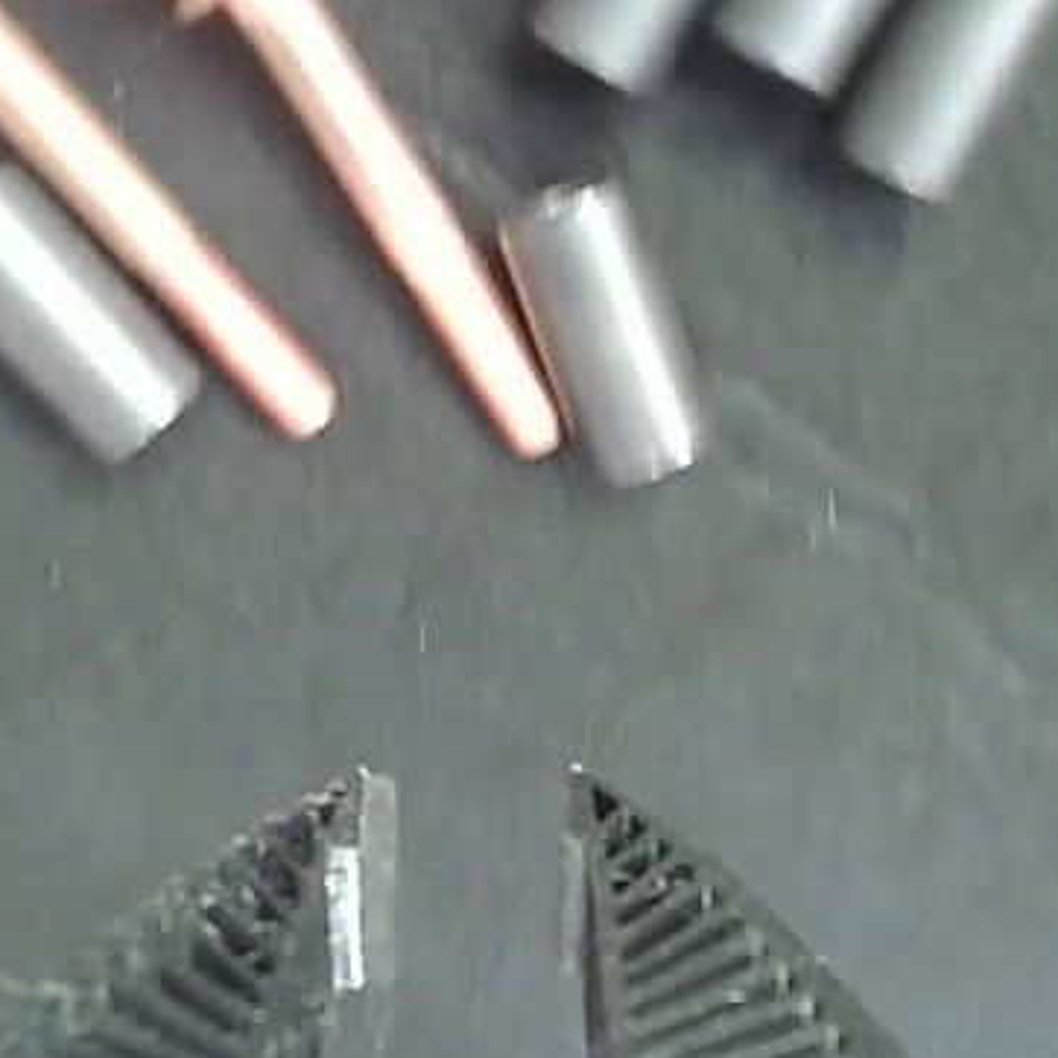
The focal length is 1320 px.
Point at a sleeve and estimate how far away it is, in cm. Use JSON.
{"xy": [603, 334], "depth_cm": 16.9}
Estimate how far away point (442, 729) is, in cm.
20.3
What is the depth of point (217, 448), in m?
0.184
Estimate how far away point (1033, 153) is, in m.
0.167
